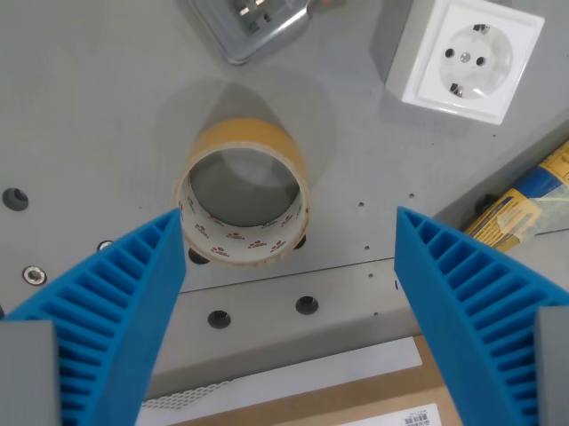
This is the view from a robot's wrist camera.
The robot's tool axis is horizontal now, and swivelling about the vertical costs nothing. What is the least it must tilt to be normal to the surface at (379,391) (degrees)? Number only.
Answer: 1
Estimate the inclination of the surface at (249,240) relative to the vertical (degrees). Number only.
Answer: 2
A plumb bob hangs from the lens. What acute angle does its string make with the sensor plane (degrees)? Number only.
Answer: 64
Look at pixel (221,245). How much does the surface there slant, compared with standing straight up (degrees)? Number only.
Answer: 1
